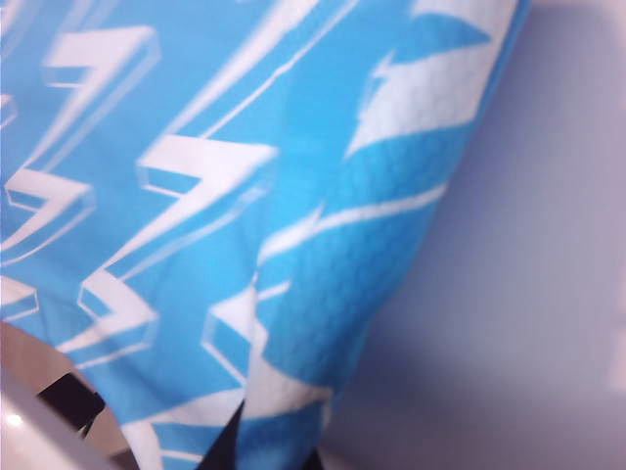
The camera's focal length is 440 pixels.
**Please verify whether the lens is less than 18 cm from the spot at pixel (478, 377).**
yes

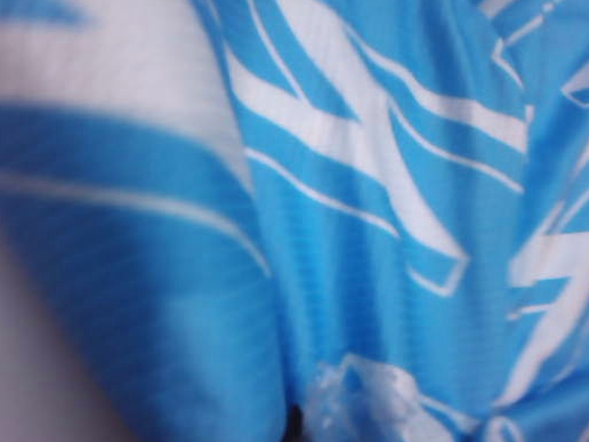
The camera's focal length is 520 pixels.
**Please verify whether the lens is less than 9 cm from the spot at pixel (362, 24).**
no

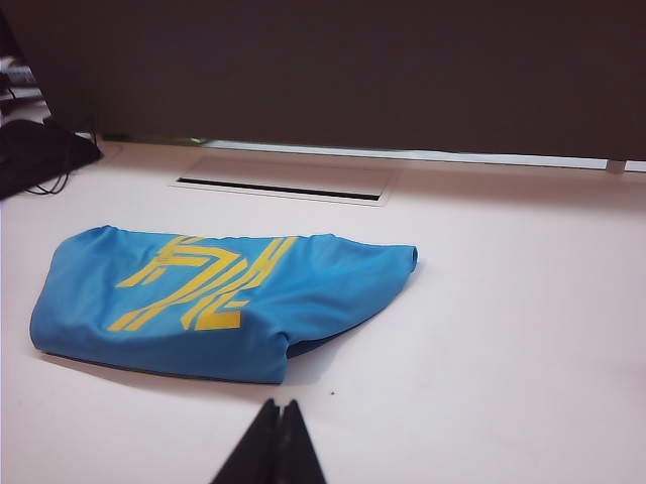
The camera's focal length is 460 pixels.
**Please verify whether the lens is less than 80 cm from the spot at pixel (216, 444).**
yes

